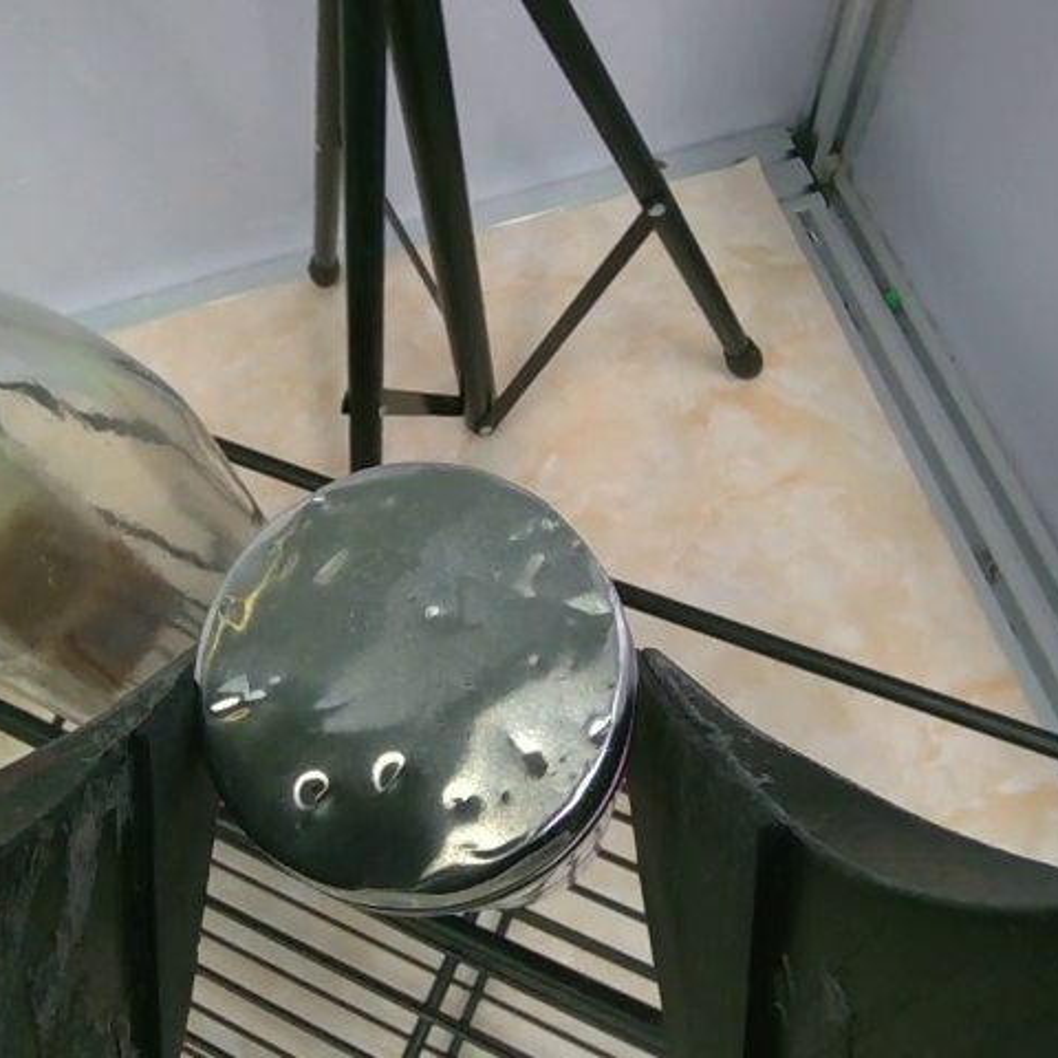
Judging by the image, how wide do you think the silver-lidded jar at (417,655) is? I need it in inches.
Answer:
Best guess: 2.2in.
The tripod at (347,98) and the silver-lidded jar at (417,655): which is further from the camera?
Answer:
The farther one is the tripod.
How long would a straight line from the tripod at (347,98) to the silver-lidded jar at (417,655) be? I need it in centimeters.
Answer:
My estimate is 21.1cm.
